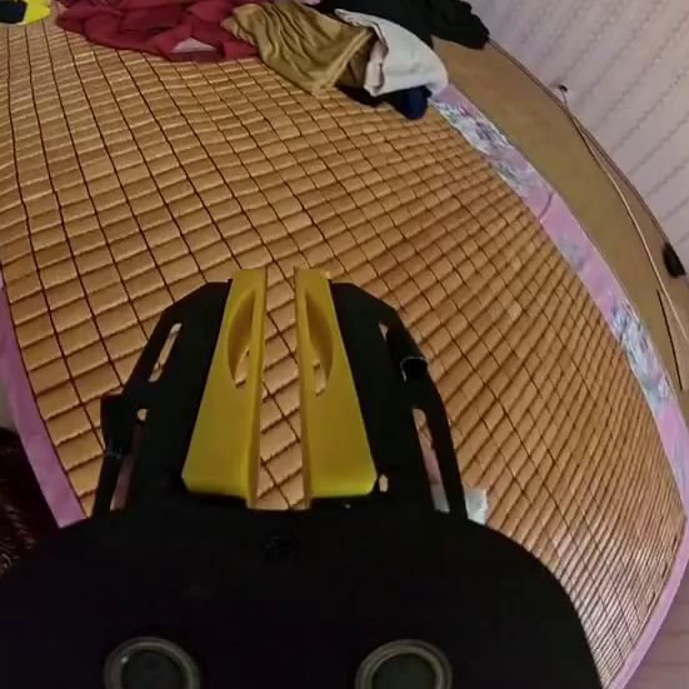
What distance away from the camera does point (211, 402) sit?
0.073m

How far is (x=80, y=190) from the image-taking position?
261 millimetres

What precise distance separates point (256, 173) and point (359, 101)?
267mm

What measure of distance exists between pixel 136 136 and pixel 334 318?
38.3cm

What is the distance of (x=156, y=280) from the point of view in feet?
0.902

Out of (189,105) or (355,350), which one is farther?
(189,105)

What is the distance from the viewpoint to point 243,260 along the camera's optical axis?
0.319 m

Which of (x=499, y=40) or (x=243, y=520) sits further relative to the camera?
(x=499, y=40)

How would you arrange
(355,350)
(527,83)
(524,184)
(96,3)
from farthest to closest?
(527,83), (524,184), (96,3), (355,350)

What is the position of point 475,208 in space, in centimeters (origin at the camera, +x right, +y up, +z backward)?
(21.1, 20.0, -50.3)

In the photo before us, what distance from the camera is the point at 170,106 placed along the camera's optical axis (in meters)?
0.333

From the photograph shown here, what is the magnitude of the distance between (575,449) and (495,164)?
1.683ft

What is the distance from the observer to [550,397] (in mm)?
439

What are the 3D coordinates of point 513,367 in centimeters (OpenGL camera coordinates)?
(21.1, -3.4, -42.2)

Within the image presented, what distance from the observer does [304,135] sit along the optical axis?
407 millimetres

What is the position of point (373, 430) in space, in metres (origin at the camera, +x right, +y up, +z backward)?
(0.006, -0.018, -0.074)

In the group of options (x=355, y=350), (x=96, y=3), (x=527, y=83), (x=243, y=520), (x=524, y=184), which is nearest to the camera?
(x=243, y=520)

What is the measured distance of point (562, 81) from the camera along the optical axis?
40.61 inches

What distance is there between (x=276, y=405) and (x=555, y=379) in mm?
386

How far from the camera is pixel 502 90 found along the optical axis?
809 mm

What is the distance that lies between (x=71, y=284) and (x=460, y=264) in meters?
0.442

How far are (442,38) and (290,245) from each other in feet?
3.478

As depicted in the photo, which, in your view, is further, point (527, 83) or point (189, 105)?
point (527, 83)
